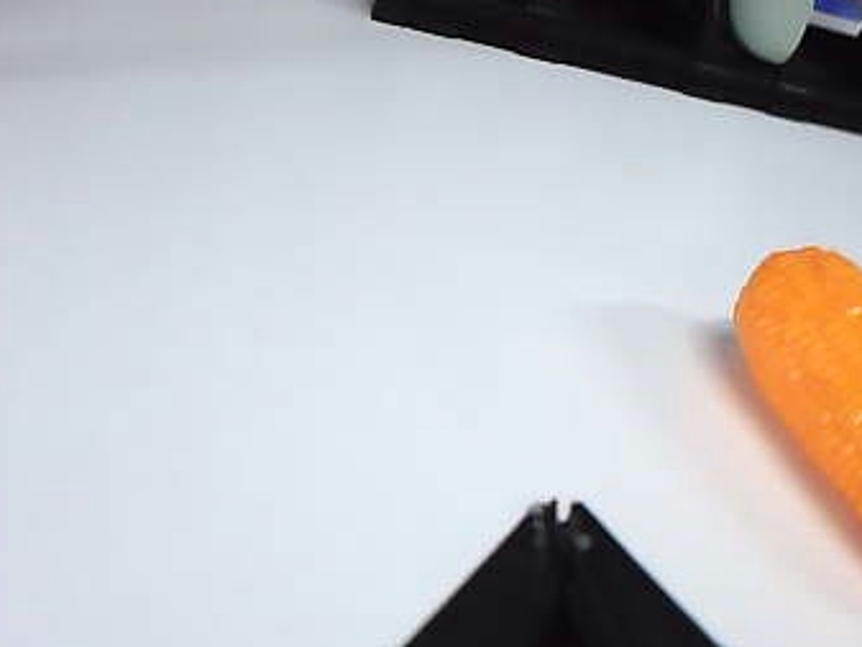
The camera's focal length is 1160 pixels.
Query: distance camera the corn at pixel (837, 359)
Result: About 33 cm.
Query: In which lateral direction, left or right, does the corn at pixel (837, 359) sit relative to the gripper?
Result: Right.
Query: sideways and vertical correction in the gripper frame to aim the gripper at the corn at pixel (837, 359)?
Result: 8 cm right / 6 cm down.
